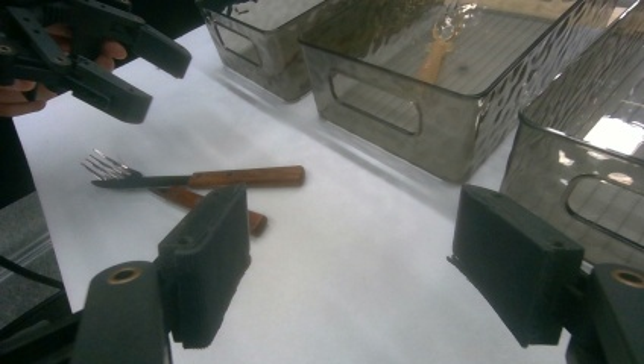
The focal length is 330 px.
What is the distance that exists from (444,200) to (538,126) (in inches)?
3.31

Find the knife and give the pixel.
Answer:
(245,178)

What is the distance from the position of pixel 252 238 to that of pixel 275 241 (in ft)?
0.06

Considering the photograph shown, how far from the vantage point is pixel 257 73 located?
348 millimetres

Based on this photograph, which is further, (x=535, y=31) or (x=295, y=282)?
(x=535, y=31)

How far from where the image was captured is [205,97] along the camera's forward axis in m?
0.38

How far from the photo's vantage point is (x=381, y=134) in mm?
255

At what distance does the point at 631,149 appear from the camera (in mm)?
225

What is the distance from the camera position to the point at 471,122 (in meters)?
0.19

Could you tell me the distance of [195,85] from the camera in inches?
15.71

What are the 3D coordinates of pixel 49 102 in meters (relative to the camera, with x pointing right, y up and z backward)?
(-0.367, 0.108, -0.441)

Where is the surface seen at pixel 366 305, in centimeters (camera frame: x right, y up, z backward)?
(2.6, -7.1, -19.1)

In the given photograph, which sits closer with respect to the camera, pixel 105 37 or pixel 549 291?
pixel 549 291

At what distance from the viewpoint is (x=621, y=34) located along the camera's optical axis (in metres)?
0.21

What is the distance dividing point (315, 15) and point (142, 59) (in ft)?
1.02

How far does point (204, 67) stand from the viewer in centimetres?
42.4

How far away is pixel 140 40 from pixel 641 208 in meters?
0.36

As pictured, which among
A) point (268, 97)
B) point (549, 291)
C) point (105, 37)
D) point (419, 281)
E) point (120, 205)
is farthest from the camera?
point (268, 97)
